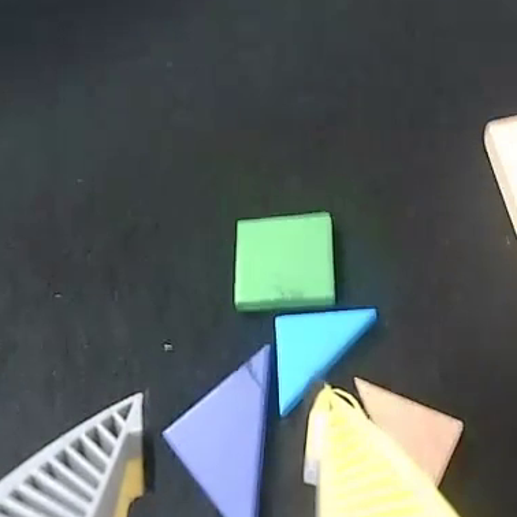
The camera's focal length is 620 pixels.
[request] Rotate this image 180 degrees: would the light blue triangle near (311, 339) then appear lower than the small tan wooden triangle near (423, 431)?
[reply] yes
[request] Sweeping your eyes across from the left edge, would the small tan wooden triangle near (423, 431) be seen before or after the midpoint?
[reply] after
